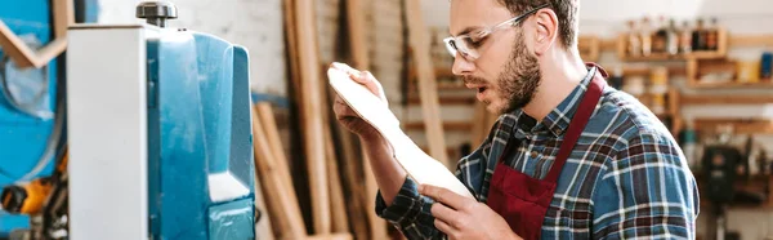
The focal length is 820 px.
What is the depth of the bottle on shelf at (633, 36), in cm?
610.2
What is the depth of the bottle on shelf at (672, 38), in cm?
602.0
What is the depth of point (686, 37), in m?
5.992
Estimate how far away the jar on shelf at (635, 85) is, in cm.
611.3
